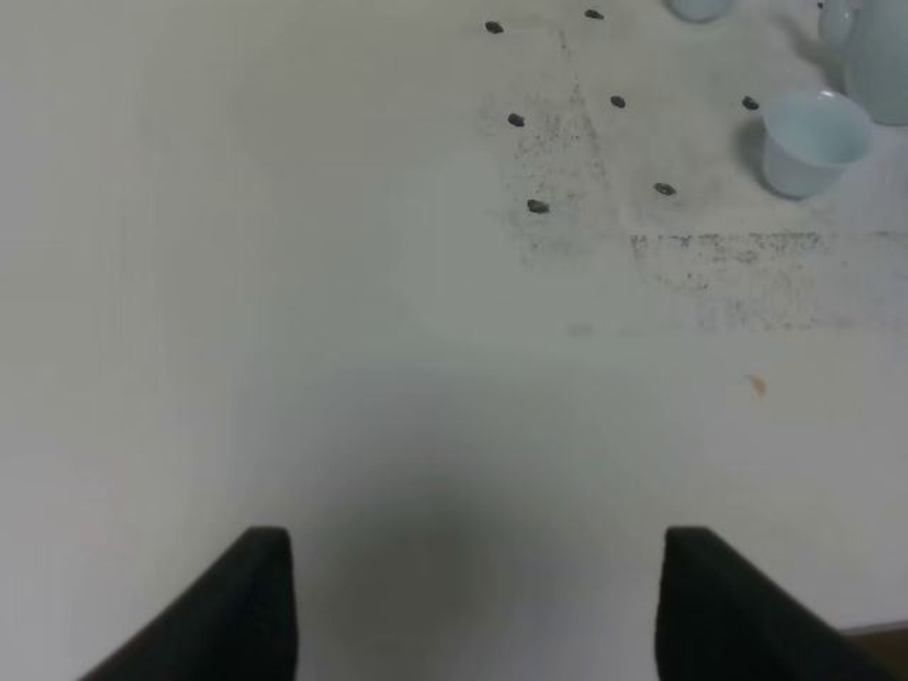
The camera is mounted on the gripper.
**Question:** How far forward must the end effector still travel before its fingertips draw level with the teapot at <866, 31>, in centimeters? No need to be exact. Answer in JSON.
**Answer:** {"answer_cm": 39}

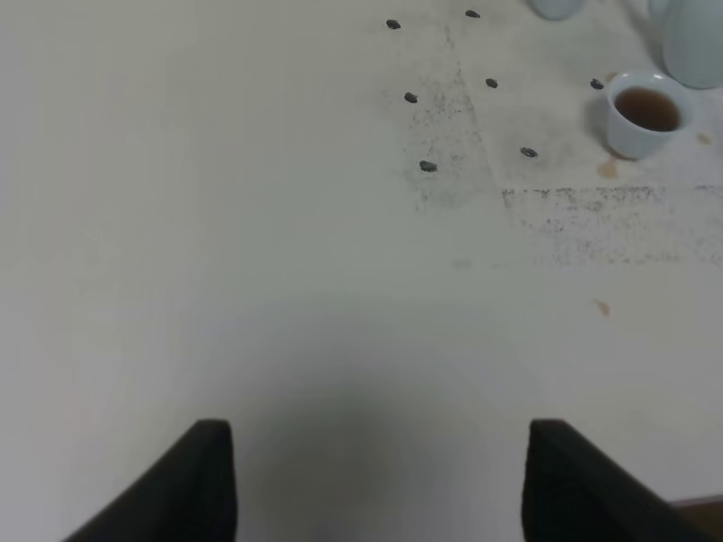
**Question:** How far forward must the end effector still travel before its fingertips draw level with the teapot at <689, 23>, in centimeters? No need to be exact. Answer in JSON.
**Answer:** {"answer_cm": 39}

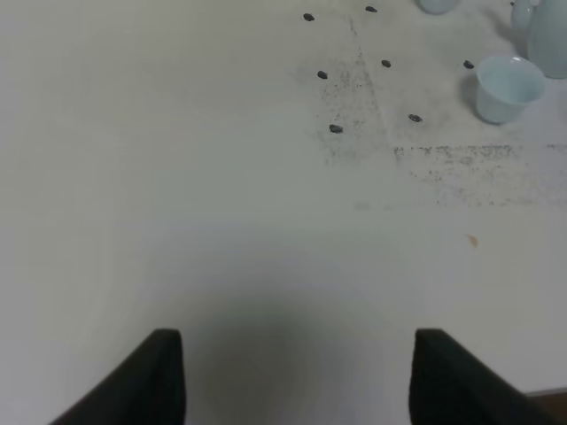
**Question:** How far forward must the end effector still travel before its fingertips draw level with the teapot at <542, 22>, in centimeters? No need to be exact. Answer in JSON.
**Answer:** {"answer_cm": 39}

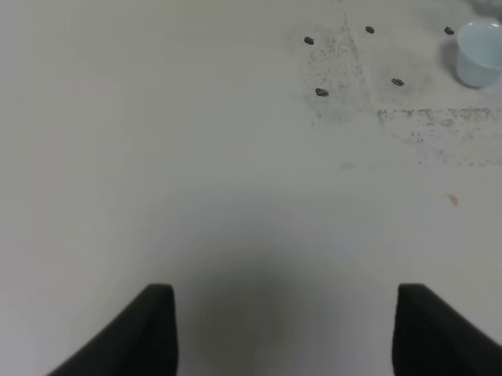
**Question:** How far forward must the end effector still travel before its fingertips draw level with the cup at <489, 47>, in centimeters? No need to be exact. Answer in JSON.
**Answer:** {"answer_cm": 34}

